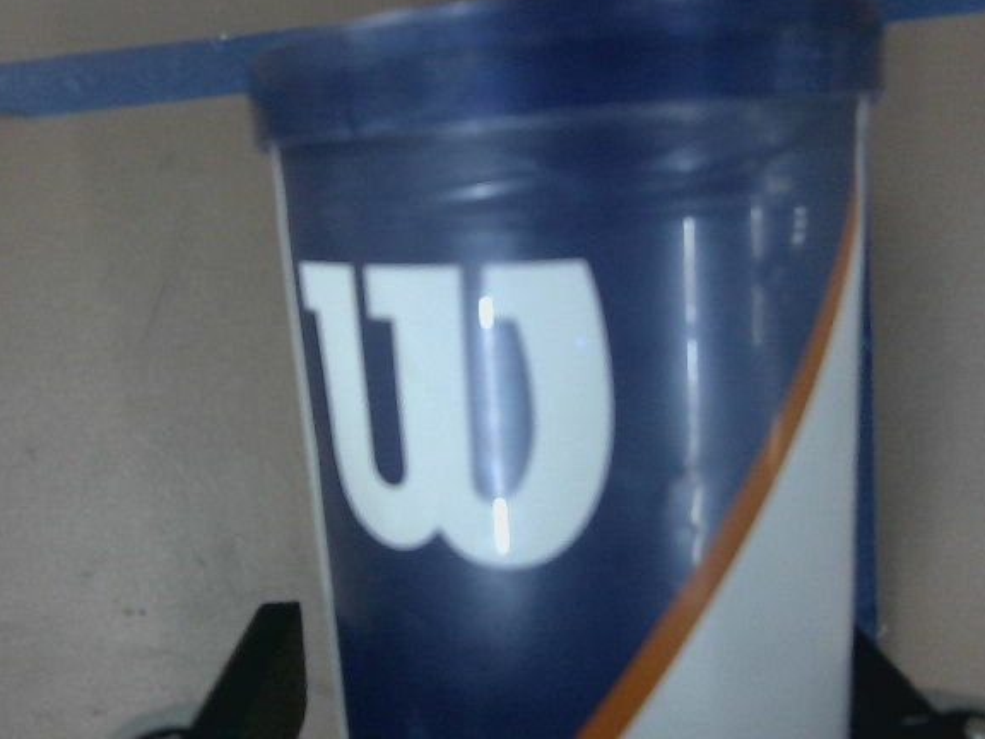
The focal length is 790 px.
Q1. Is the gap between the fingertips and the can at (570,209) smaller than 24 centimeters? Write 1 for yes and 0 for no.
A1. 1

